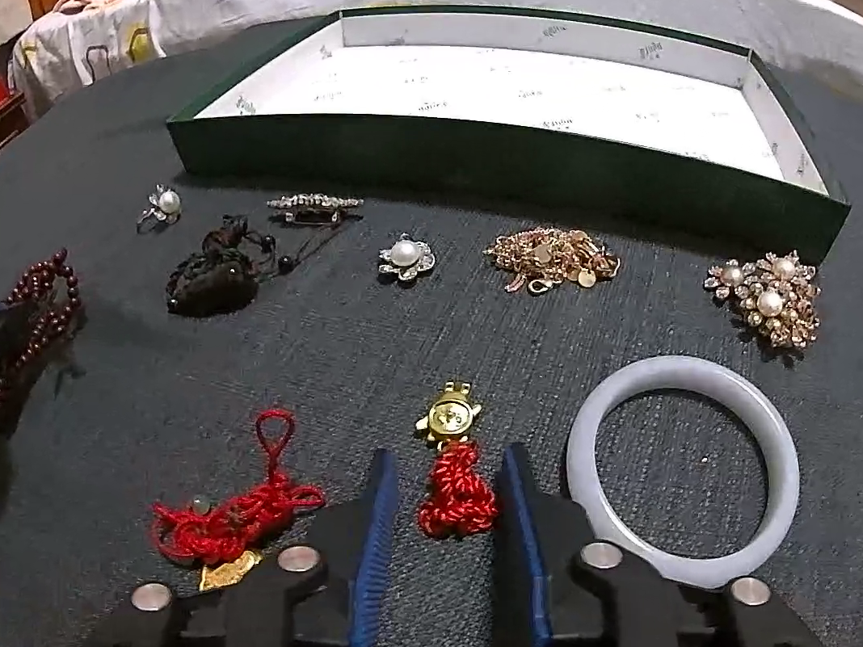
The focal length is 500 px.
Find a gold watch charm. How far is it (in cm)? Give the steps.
Location: (450, 418)
Edges: (432, 444), (469, 393)
Size in pixels = √((469 − 432)² + (444 − 393)²) = 63 px
Real size ≈ 1.8 cm
Distance from the camera = focal length × real size / size in pixels = 500 × 1.8 / 63 = 14.3 cm
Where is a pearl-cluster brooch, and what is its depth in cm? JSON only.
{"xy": [773, 290], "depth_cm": 14.7}
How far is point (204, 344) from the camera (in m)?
0.162
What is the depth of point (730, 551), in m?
0.108
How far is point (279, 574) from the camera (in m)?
0.070
